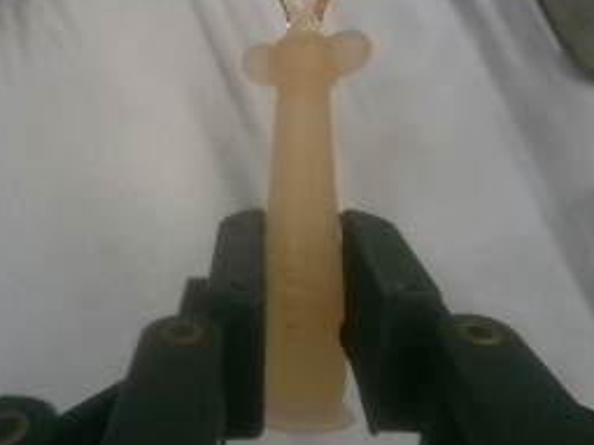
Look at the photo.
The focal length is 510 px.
Operator: Estimate the real-world distance between the spot at (12, 12) and the spot at (399, 348). Report lengths in cm. Digits only.
Robot: 14.1
Operator: What distance separates the spot at (399, 348) from the camera? Report lengths in cm. Digits only.
Robot: 7.3
Operator: How far into the scene is the spot at (236, 406), counting from the camera? Report lengths in cm. Digits only.
Robot: 7.3
Operator: What is the distance between the camera and the spot at (59, 271)? Report lengths in cm. Digits only.
Robot: 13.1
